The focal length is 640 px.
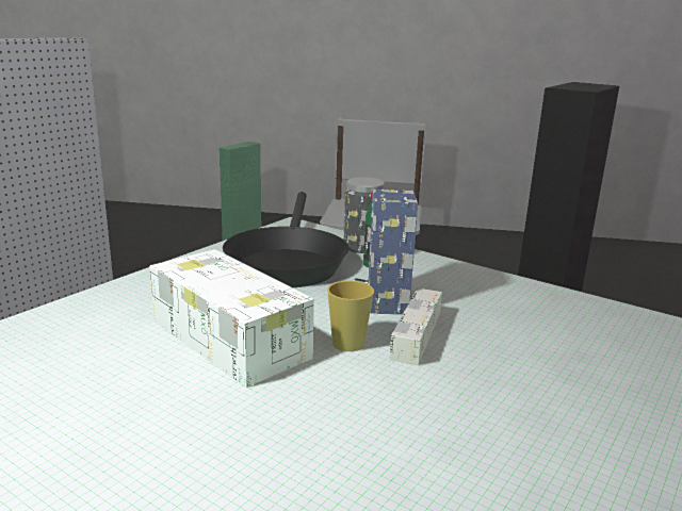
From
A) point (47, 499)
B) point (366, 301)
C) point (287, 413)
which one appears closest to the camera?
point (47, 499)

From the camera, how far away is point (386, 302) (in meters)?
1.05

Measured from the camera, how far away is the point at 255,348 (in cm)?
83.1

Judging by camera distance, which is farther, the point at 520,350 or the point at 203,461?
the point at 520,350

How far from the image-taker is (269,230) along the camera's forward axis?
131.7 cm

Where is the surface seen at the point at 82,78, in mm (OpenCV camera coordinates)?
(-1002, -688, 2477)

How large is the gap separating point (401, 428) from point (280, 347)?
0.652 ft

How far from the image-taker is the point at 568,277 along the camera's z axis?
2733mm

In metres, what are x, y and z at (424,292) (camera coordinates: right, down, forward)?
(0.137, 0.060, 1.048)

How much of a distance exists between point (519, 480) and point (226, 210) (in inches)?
94.27

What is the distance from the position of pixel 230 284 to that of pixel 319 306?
20.9 centimetres

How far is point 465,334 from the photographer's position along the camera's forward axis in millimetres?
1000

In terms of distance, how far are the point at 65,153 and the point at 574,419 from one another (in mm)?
2259

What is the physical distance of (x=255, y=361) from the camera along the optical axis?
32.97 inches

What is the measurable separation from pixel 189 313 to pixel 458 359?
39.4 centimetres

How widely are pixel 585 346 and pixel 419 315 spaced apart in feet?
0.85

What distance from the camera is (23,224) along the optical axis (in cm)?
241.9

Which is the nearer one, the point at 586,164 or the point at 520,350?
the point at 520,350

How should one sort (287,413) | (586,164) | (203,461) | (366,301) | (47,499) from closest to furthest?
(47,499), (203,461), (287,413), (366,301), (586,164)

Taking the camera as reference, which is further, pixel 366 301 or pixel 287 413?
pixel 366 301

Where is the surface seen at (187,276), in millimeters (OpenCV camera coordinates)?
(-226, 31, 939)

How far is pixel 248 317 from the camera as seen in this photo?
0.82m

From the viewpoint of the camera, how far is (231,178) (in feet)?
9.39
